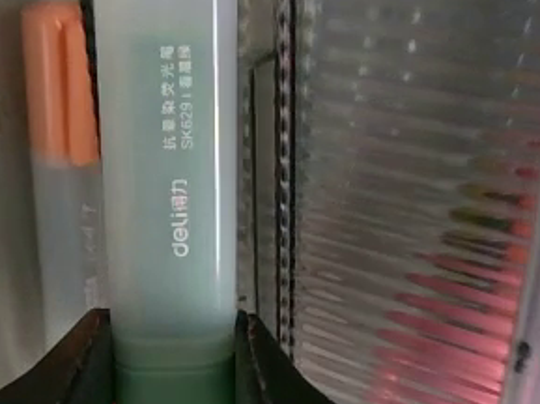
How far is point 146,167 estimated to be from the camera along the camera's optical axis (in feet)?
0.381

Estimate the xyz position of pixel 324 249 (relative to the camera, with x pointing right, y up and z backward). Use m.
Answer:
(0.012, -0.011, -0.166)

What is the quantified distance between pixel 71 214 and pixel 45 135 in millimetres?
44

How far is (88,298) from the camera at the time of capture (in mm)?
259

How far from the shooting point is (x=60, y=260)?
246mm

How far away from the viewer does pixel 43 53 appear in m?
0.200

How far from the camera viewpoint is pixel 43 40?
0.653 ft

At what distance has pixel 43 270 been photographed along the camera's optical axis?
0.241 metres

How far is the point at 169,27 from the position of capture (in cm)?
11.0

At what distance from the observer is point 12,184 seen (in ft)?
0.732

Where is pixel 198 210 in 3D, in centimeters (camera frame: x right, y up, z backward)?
(-1.2, -0.1, -12.0)

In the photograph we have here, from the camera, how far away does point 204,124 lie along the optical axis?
0.384ft

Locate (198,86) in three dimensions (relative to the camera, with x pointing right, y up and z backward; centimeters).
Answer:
(-1.1, 1.8, -11.5)
